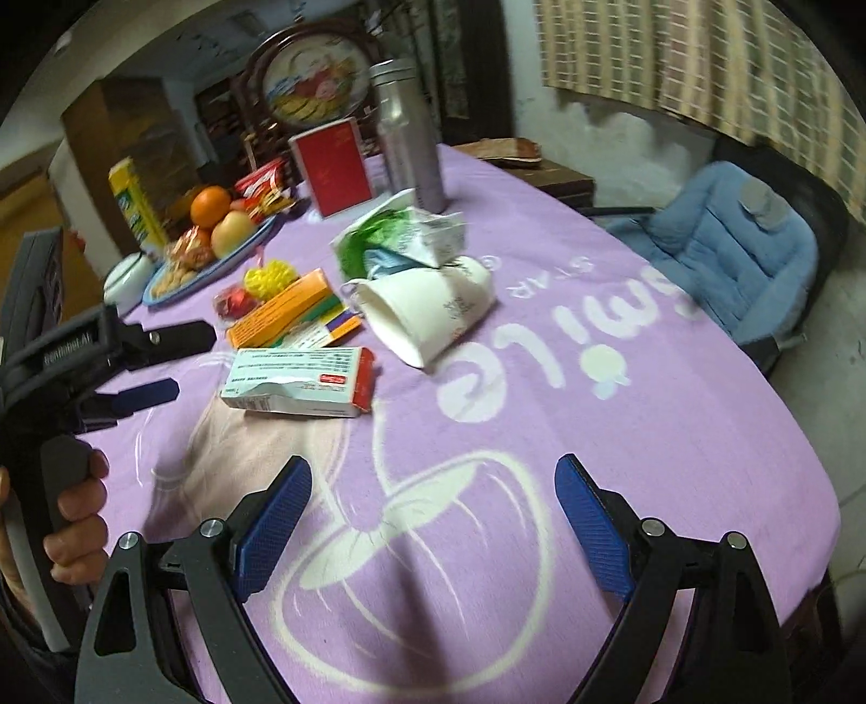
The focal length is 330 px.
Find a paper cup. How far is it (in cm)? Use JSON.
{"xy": [416, 311], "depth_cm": 21.1}
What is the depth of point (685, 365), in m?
0.184
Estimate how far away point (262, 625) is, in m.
0.128
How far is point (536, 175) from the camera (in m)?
1.132
